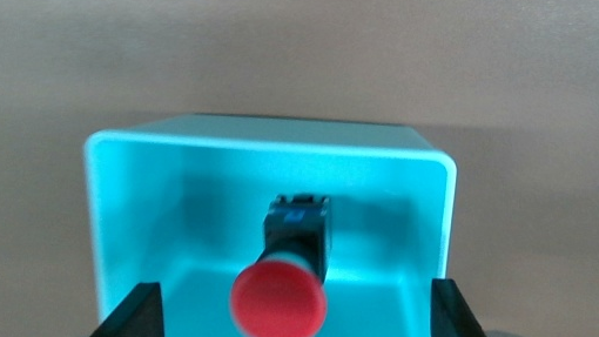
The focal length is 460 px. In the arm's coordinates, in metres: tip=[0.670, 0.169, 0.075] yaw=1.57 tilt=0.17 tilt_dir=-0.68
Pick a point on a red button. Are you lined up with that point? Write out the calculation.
Red button: pixel (278, 301)
Going straight down, the gripper lands at: (308, 259)
Offset right in the image ≈ -0.010 m
Offset up in the image ≈ -0.012 m
Image right, in the arm's axes = (cos(yaw), sin(yaw)) = (cos(1.57), sin(1.57)) = (0.001, 1.000)
Image up, in the arm's axes = (-sin(yaw), cos(yaw)) = (-1.000, 0.001)
Move = offset right * image right + offset up * image up = -0.010 * (0.001, 1.000) + (-0.012) * (-1.000, 0.001) = (0.012, -0.010) m
Target = tip + move = (0.670, 0.169) + (0.012, -0.010) = (0.682, 0.159) m
Length of the move = sqrt(0.012^2 + (-0.010)^2) = 0.016 m
Lined up (within 0.02 m)? 0.016 < 0.02, so yes
